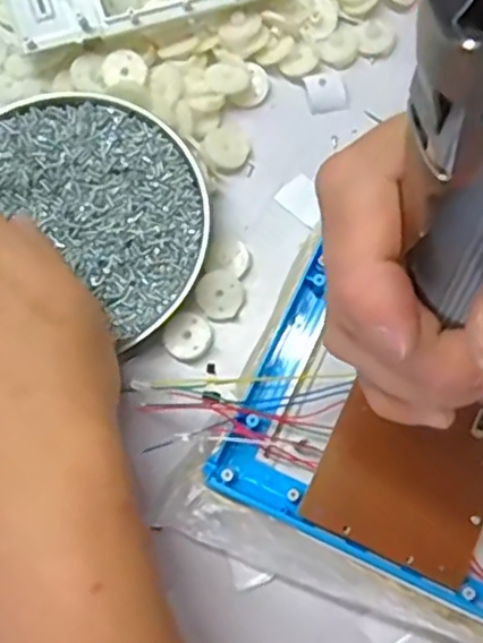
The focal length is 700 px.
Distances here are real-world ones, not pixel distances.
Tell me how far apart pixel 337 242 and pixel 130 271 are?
21.5 cm

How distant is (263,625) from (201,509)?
0.219 feet

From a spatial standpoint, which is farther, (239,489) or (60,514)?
(239,489)

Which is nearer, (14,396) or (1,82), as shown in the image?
(14,396)

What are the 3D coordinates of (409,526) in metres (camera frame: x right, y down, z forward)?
(0.070, 0.085, 0.284)

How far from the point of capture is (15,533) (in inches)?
8.99

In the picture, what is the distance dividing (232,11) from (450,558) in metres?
0.291

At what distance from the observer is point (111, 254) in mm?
355

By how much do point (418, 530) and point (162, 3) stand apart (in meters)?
0.299

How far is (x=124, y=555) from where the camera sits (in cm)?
22.5

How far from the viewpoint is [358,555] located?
11.25 inches

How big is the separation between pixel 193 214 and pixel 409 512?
0.568 ft

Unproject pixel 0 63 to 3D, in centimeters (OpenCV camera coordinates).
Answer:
(-12.9, -13.9, 38.6)

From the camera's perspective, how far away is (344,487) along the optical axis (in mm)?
291

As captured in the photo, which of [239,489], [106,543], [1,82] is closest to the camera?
[106,543]

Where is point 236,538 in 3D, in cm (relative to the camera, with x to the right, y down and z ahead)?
(-0.2, 9.2, 29.8)

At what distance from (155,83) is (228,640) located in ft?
0.899

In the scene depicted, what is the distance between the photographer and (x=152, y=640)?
21.6 centimetres

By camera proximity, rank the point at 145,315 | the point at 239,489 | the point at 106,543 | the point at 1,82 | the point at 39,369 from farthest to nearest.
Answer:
the point at 1,82 > the point at 145,315 > the point at 239,489 > the point at 39,369 > the point at 106,543

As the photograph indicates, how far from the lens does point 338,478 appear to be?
0.956 feet

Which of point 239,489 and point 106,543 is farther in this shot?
point 239,489

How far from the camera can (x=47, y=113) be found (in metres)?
0.360

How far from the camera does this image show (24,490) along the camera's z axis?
23.1 cm
